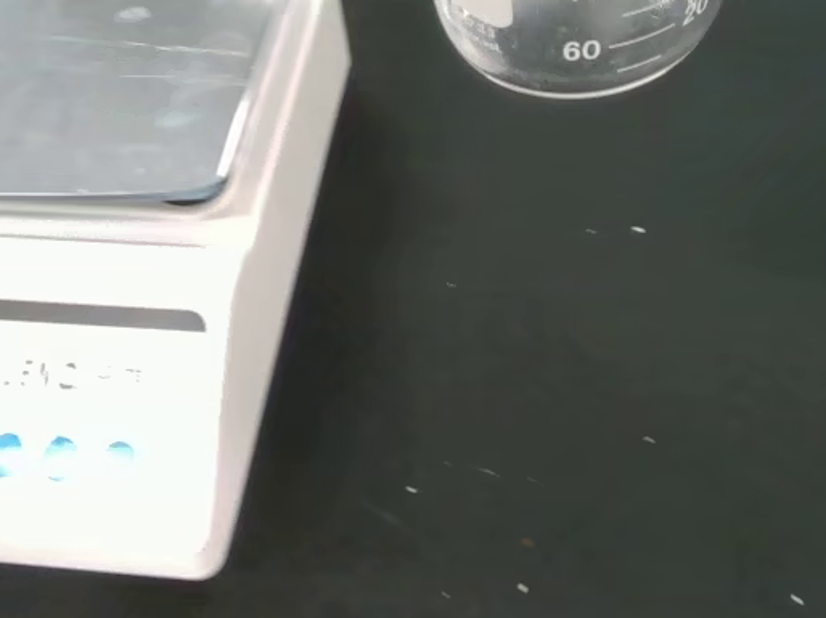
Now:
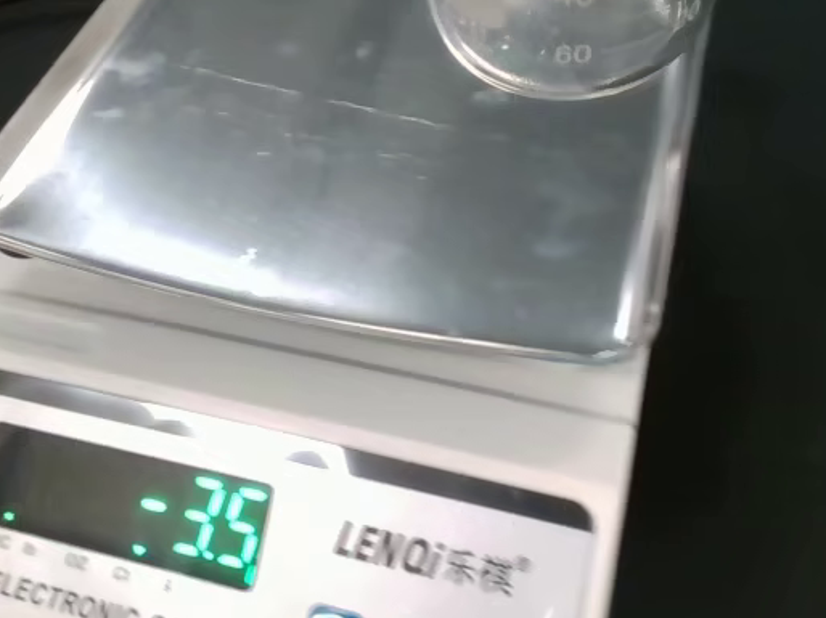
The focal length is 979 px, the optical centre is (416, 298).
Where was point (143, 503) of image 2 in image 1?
out of view
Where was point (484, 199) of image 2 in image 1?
[120, 92]
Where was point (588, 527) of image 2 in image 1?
[202, 328]
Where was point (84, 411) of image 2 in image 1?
out of view
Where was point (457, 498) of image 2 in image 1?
[97, 324]
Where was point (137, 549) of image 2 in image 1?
out of view
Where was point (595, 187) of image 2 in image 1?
[213, 73]
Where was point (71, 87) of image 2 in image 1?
out of view
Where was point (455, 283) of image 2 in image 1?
[89, 157]
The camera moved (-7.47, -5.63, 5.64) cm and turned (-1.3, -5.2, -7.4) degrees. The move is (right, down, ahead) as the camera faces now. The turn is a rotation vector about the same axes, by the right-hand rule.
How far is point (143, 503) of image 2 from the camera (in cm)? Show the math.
In image 1: out of view, so can't triangulate
Estimated depth ≈ 24.6 cm
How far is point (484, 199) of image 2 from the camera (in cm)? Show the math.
In image 1: (120, 92)
Lens distortion: small
With the camera's turn undone = (120, 92) rotated by (1.3, 5.2, 7.4) degrees = (243, 43)
Shift in x = 243 − 484 = -241 px
Pixels from centre = 243 − 416 = -173 px
Depth = (focal length × move right − pixels from centre × move ahead) / shift = (979 × (-7.47) − (-173) × 5.64) / (-241) = (-7313.13 − (-975.72)) / (-241) = -6337.41 / (-241) = 26.3 cm
